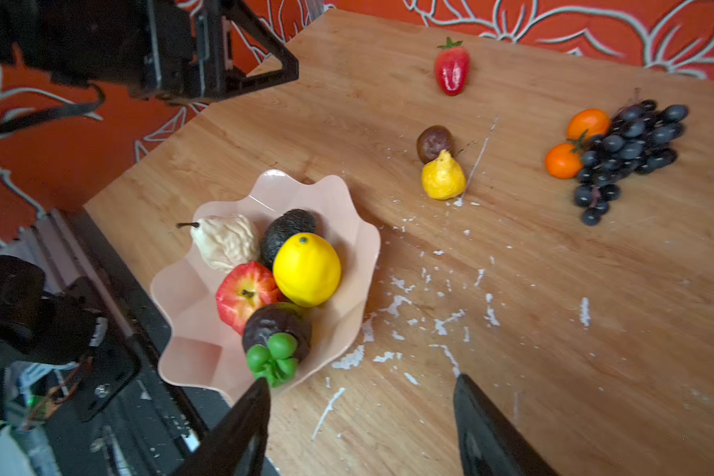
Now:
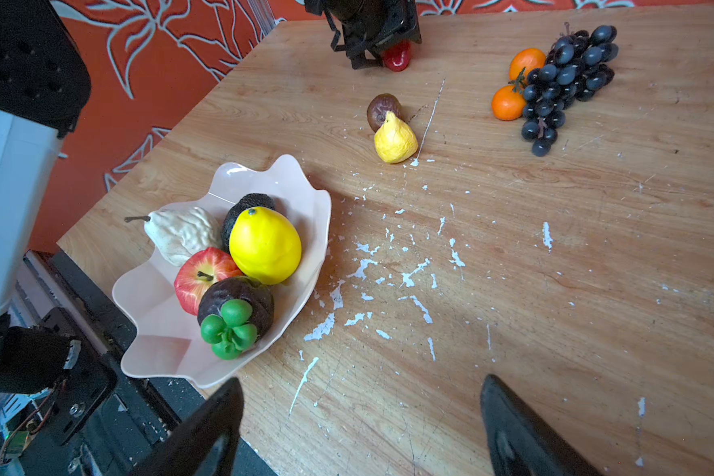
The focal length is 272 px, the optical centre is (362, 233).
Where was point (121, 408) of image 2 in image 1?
[144, 396]
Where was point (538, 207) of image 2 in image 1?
[579, 279]
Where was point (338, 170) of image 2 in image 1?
[378, 192]
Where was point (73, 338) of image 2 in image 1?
[99, 314]
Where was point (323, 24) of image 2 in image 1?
[374, 21]
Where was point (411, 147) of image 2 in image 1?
[460, 189]
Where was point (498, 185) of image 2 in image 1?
[541, 246]
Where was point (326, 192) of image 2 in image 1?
[373, 227]
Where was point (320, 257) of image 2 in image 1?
[362, 295]
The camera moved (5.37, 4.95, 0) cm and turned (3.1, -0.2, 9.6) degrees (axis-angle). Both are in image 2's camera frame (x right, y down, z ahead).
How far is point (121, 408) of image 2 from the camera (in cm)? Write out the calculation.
In image 1: (144, 396)
Lens distortion: small, but non-square pixels can throw off triangulation
Estimated depth ≈ 30.5 cm
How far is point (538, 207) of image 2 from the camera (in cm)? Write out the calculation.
In image 1: (579, 279)
Lens distortion: small
Without the rotation = (579, 279) rotated by (-3.1, 0.2, -9.6) degrees = (588, 257)
Parallax in x = 588 − 538 = 50 px
Pixels from centre = 588 − 362 = 226 px
Depth = (focal length × move right − pixels from centre × move ahead) ÷ parallax = (272 × 5.37 − 226 × 0) ÷ 50 = (1460.64 − 0) ÷ 50 = 1460.64 ÷ 50 = 29.2 cm
